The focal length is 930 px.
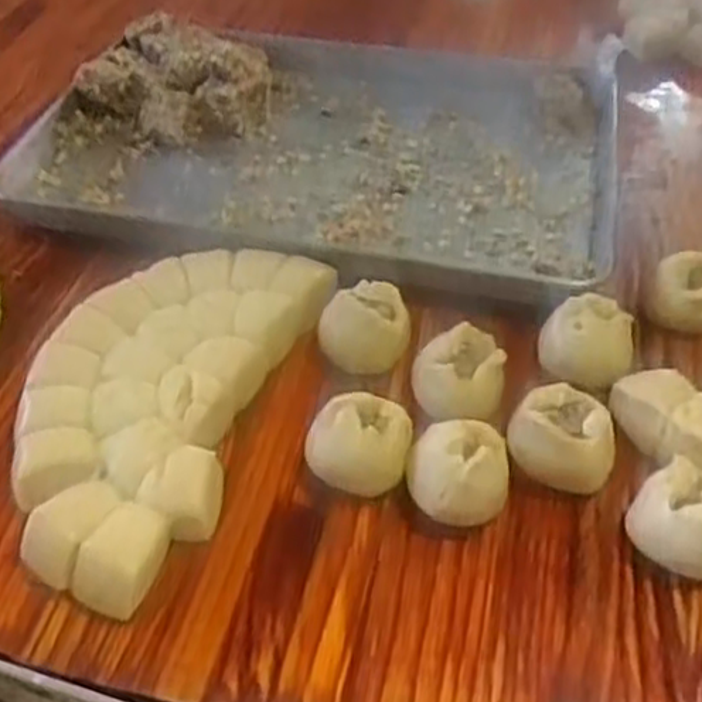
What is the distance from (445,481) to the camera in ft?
2.17

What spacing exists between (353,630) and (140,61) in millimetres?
741

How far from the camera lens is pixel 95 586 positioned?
0.62m

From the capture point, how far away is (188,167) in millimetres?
1008

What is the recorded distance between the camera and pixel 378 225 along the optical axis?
0.94 m

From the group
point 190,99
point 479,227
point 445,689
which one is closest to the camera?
point 445,689

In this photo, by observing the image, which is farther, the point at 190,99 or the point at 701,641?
the point at 190,99

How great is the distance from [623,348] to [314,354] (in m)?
0.27

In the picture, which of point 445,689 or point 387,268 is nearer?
point 445,689

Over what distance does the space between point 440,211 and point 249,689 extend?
52.5 cm

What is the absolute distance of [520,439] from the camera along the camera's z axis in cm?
69.4

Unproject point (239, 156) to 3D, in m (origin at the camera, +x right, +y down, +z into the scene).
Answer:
(-0.124, -0.216, 1.022)

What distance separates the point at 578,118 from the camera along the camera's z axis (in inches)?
41.74

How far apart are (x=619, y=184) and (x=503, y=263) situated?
0.704 feet

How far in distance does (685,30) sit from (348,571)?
987mm

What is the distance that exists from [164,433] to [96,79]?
1.737 ft

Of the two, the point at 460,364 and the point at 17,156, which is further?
the point at 17,156

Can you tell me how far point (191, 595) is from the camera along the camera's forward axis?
66.4cm

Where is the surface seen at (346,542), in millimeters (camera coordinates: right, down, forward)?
(-4, 135, 673)

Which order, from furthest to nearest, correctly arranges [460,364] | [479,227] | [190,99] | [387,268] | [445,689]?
[190,99], [479,227], [387,268], [460,364], [445,689]

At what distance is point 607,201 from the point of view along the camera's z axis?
0.99 m

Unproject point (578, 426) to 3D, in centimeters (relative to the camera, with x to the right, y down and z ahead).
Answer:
(16.8, 5.5, 69.8)

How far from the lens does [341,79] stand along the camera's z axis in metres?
1.14
